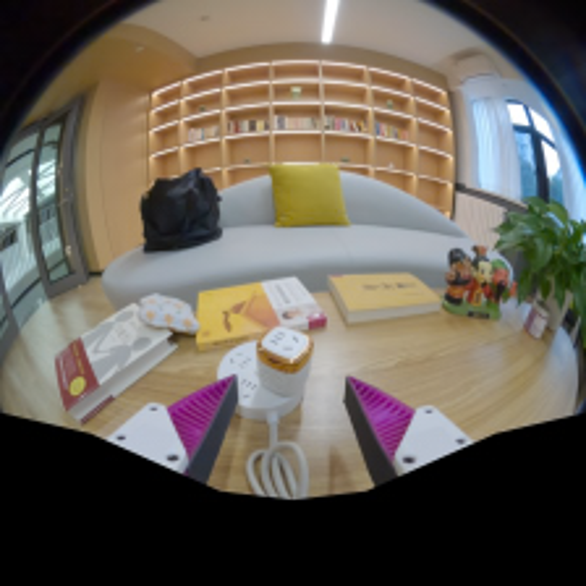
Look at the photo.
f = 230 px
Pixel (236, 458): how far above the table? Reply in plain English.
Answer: Relative to the table, the height of pixel (236, 458) is 0.0 centimeters.
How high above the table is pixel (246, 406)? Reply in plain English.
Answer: Relative to the table, the height of pixel (246, 406) is 2.6 centimeters.
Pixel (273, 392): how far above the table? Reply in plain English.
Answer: Measured up from the table, pixel (273, 392) is at 3.0 centimeters.
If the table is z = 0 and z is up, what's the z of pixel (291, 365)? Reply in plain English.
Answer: Measured up from the table, pixel (291, 365) is at 7.9 centimeters.
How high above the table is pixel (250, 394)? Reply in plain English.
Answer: Pixel (250, 394) is 2.8 centimeters above the table.
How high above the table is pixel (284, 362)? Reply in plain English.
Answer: Relative to the table, the height of pixel (284, 362) is 8.1 centimeters.
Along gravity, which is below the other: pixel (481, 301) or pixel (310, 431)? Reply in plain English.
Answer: The one that's lower is pixel (310, 431).
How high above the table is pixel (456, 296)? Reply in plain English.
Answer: Relative to the table, the height of pixel (456, 296) is 3.0 centimeters.
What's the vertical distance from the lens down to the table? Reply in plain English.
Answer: The camera is 22.5 centimeters above the table.
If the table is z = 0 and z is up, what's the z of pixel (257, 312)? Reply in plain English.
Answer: Measured up from the table, pixel (257, 312) is at 1.6 centimeters.
